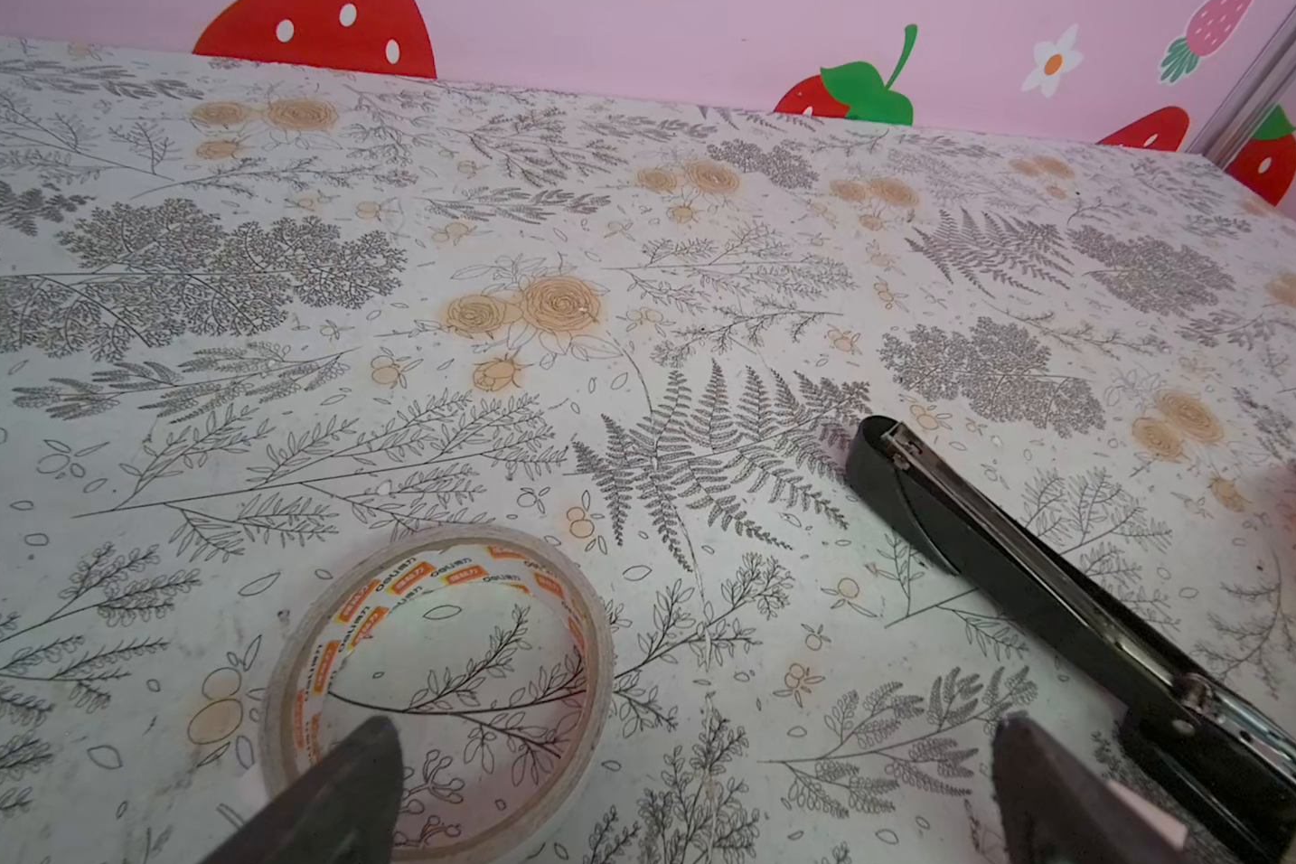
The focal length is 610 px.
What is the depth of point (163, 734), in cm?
16.9
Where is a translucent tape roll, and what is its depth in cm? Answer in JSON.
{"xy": [459, 637], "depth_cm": 20.0}
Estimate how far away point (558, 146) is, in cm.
41.4
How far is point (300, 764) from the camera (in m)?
0.15
